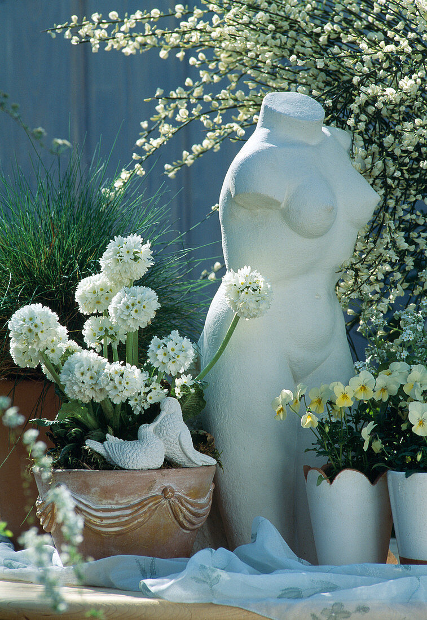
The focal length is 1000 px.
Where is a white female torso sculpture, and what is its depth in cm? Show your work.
Location: (303, 315)
Edges: (243, 543), (303, 96)
Size in the image = √((303 − 243)² + (543 − 96)²) = 451 px
True size ≈ 62.7 cm
Distance from the camera = focal length × true size ÷ size in the image = 1000 × 62.7 ÷ 451 = 139.0 cm
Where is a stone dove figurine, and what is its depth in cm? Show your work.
Location: (132, 450)
Edges: (86, 445), (164, 451)
Size in the image = √((164 − 86)² + (451 − 445)²) = 78 px
True size ≈ 9.4 cm
Distance from the camera = focal length × true size ÷ size in the image = 1000 × 9.4 ÷ 78 = 120.5 cm
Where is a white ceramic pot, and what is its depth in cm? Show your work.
Location: (348, 516)
Edges: (322, 468), (369, 561)
Size in the image = √((369 − 322)² + (561 − 468)²) = 104 px
True size ≈ 13.0 cm
Distance from the camera = focal length × true size ÷ size in the image = 1000 × 13.0 ÷ 104 = 125.0 cm
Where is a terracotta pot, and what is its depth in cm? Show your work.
Location: (133, 509)
Edges: (38, 509), (209, 509)
Size in the image = 209 − 38 = 171 px
True size ≈ 20.7 cm
Distance from the camera = focal length × true size ÷ size in the image = 1000 × 20.7 ÷ 171 = 121.1 cm
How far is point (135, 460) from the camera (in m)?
1.20
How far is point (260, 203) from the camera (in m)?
1.37
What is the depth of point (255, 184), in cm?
134.6
